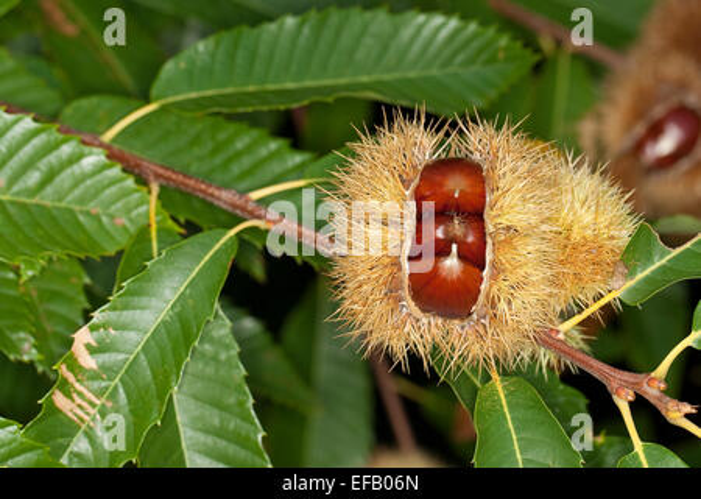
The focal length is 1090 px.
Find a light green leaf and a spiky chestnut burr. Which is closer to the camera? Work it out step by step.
Light green leaf: pixel (345, 63), depth ~ 35.4 cm
Spiky chestnut burr: pixel (519, 245), depth ~ 26.0 cm
Compare the depths: 26.0 < 35.4
Closer to the camera: spiky chestnut burr
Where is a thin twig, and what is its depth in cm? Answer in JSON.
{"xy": [619, 378], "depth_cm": 26.3}
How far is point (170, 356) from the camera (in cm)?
28.3
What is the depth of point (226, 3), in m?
0.418
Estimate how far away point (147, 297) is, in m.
0.285
